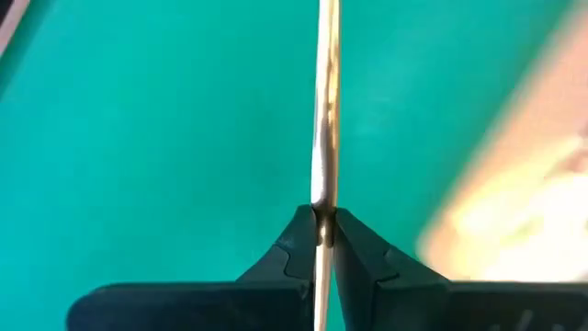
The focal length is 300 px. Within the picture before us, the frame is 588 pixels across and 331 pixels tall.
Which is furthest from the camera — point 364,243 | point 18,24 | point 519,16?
point 519,16

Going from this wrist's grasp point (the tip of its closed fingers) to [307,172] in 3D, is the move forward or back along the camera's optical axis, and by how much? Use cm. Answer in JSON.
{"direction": "forward", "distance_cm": 8.7}

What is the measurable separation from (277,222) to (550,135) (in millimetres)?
199

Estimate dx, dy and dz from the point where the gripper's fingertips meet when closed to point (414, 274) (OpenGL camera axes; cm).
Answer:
(1.4, -0.3, 4.9)

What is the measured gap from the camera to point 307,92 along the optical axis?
188 millimetres

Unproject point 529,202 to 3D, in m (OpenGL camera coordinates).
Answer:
(0.169, -0.025, -0.213)

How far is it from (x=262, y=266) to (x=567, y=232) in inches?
10.38

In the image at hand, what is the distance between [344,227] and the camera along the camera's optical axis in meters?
0.09

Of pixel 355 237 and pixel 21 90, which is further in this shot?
pixel 21 90

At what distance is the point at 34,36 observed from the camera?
0.17 m

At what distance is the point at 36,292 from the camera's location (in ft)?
0.65

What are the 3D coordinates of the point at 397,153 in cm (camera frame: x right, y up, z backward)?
(6.8, 1.0, -20.0)

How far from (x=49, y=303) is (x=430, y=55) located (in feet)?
0.99

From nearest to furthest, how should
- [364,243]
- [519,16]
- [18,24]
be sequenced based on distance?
[364,243] < [18,24] < [519,16]

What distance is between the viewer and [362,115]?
19.4cm

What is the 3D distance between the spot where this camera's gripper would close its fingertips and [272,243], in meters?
0.10

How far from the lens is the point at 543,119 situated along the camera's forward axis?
0.20 metres

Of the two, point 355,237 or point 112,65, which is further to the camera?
point 112,65

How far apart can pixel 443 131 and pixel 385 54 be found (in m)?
0.07

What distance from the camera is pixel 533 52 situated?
0.645 ft

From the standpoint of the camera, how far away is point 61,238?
19.1 centimetres

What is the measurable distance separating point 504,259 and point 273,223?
17.6 centimetres

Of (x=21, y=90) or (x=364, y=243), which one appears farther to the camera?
(x=21, y=90)

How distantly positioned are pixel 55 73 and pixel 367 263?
0.673 ft

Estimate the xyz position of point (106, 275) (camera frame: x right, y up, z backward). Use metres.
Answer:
(-0.128, -0.072, -0.198)

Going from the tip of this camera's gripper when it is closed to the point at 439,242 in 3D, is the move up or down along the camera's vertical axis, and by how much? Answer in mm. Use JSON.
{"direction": "down", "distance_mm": 34}

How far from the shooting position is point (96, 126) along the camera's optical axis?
0.18 meters
